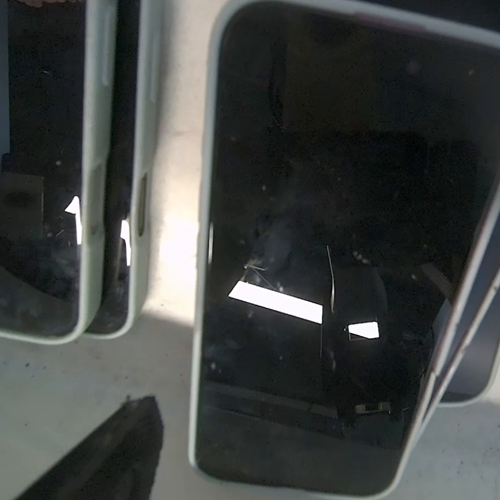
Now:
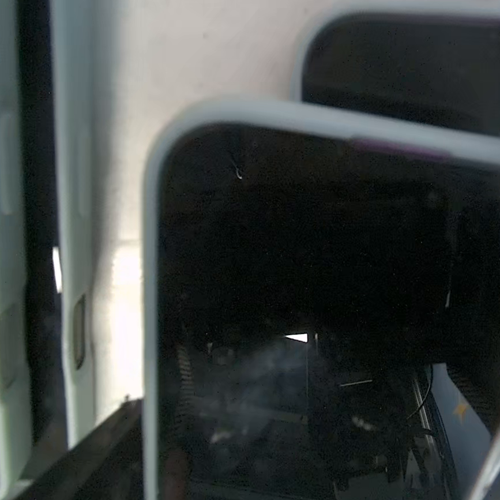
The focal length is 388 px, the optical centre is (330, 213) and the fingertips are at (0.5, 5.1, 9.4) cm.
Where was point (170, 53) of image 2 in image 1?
out of view
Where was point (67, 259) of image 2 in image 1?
[140, 135]
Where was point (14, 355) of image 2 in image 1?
[97, 210]
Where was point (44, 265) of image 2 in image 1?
[123, 140]
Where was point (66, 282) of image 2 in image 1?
[137, 154]
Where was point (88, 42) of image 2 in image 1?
out of view
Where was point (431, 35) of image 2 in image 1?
out of view
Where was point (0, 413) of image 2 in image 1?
[86, 253]
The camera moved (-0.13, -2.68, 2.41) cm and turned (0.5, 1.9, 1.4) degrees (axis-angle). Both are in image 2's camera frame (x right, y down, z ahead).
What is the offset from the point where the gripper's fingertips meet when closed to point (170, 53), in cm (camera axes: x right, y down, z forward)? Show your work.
Match in image 1: out of view, so can't triangulate
Depth by eye ≈ 7.7 cm
Right of the camera ≈ -3.2 cm
Down from the camera ≈ -3.0 cm
From the fingertips = (right, down, depth) - fingertips = (-3.2, -3.0, 7.7) - (0.5, 5.1, 9.4) = (-3.7, -8.1, -1.7) cm
Between the fingers? no
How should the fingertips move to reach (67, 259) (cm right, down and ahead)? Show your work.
Match in image 1: (140, 135)
Lens distortion: small, but non-square pixels can throw off triangulation
Depth by eye ≈ 8.3 cm
Right of the camera = (x - centre x) * depth / focal length = (67 - 330) * 8.3 / 388 = -5.6 cm
Down from the camera = (y - centre y) * depth / focal length = (259 - 213) * 8.3 / 388 = 1.0 cm
From the fingertips = (right, down, depth) - fingertips = (-5.6, 1.0, 8.3) - (0.5, 5.1, 9.4) = (-6.1, -4.1, -1.1) cm
Between the fingers? no
